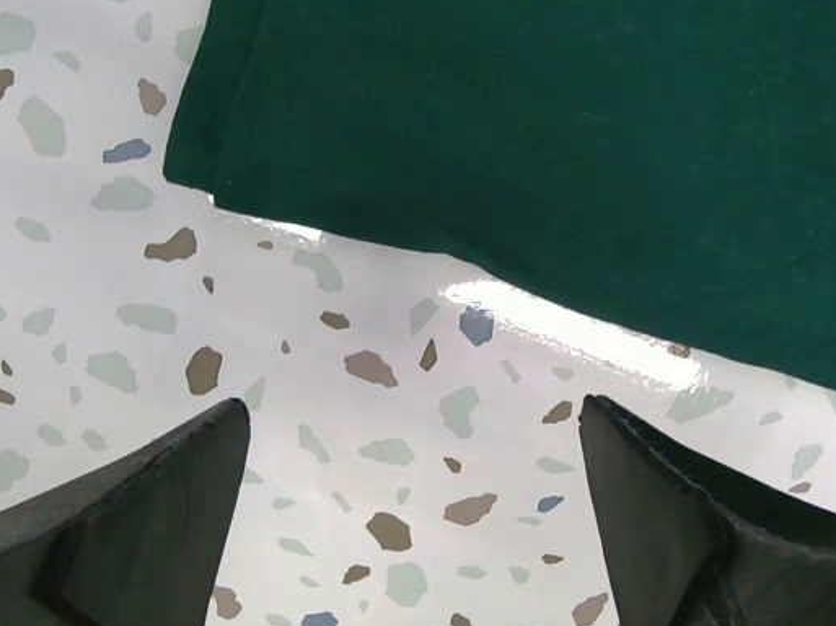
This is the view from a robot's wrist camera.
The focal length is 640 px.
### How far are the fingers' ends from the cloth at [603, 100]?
0.117 m

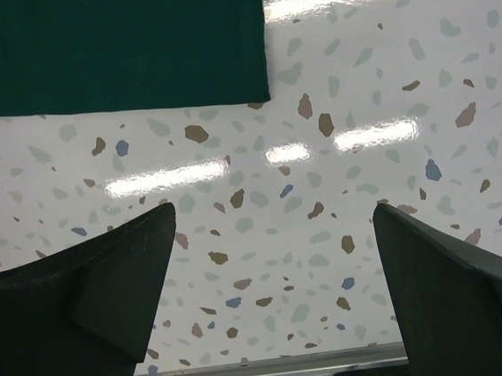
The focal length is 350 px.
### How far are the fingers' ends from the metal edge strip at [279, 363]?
0.315 m

